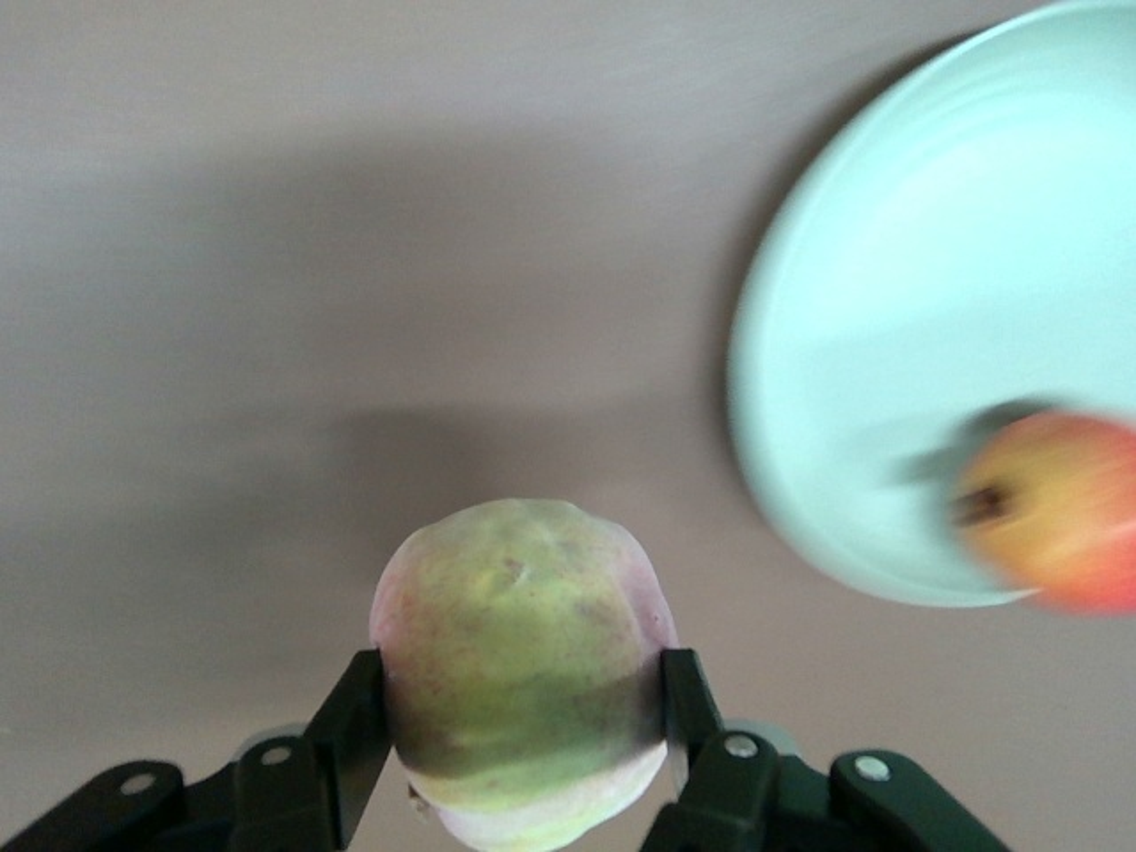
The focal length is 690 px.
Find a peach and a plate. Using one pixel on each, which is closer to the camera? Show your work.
Peach: pixel (522, 625), depth ≈ 13.1 cm
Plate: pixel (941, 279), depth ≈ 26.0 cm
Comparison: 13.1 < 26.0
Answer: peach
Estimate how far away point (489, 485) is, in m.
0.291
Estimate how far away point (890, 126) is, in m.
0.231
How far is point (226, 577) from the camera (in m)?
0.303
